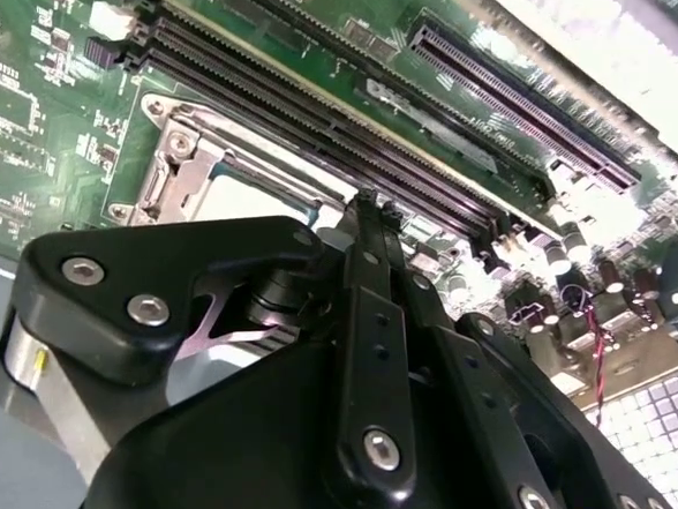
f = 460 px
[request] How much farther into the scene does pixel (548, 55) lie than pixel (498, 393)?
[reply] roughly 1.9 in
[request] At what distance from the camera does pixel (540, 91) appear?
[reply] roughly 5.5 in
[request] How far is pixel (29, 381) from where the picture was taken?
[reply] roughly 2.9 in
[request] Could you check which is nearer to the camera, pixel (196, 257) or pixel (578, 291)?
[reply] pixel (196, 257)
[request] Say the depth of pixel (449, 374).
[reply] roughly 3.4 in
